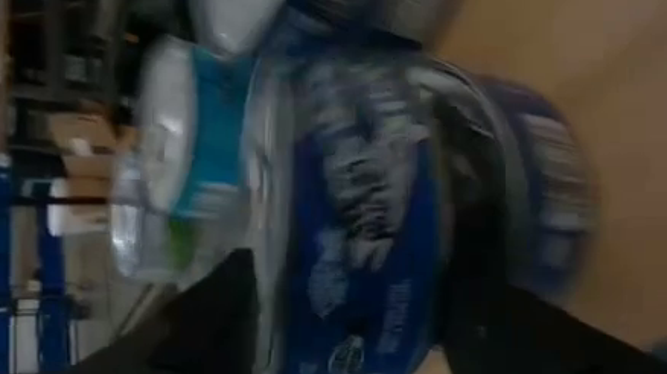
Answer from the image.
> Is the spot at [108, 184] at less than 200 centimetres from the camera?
no
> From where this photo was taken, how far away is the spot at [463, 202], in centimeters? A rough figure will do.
roughly 11 centimetres
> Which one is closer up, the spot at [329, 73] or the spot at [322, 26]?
the spot at [329, 73]
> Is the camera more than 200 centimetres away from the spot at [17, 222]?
yes
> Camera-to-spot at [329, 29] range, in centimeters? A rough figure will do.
roughly 15 centimetres
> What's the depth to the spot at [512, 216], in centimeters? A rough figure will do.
roughly 12 centimetres
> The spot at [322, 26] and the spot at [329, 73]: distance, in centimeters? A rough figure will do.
roughly 5 centimetres
